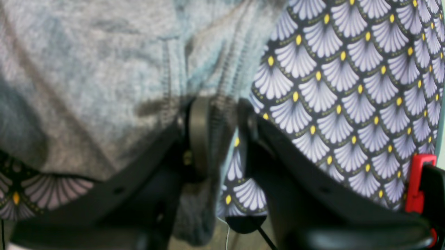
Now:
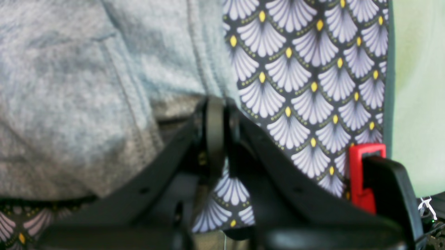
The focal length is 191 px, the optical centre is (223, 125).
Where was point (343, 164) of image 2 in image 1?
[407, 169]
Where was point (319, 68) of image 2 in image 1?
[401, 87]
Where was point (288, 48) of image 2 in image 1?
[382, 69]
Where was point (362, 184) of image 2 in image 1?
[418, 187]
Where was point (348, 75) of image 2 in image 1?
[423, 95]
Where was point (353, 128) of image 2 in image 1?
[417, 140]
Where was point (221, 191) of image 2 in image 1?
hidden
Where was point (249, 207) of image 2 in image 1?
hidden
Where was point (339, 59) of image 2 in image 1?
[417, 81]
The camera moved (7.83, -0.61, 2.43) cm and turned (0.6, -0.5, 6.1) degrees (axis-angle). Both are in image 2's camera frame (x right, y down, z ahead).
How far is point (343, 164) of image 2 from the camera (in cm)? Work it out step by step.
In image 1: (407, 169)
Lens distortion: small
With the camera's turn undone = (407, 169) rotated by (-0.6, 0.5, -6.1) degrees = (414, 151)
Shift in x = 414 - 343 = 71 px
Pixels from centre = 414 - 223 = 191 px
Depth = (focal length * move right - pixels from centre * move ahead) / shift = (191 * 7.83 - 191 * 2.43) / 71 = (1495.53 - 464.13) / 71 = 1031.4 / 71 = 14.5 cm
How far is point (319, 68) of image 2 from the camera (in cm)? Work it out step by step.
In image 1: (401, 87)
Lens distortion: small
With the camera's turn undone = (401, 87) rotated by (-0.6, 0.5, -6.1) degrees = (399, 70)
Shift in x = 399 - 319 = 80 px
Pixels from centre = 399 - 223 = 176 px
Depth = (focal length * move right - pixels from centre * move ahead) / shift = (191 * 7.83 - 176 * 2.43) / 80 = (1495.53 - 427.68) / 80 = 1067.85 / 80 = 13.3 cm
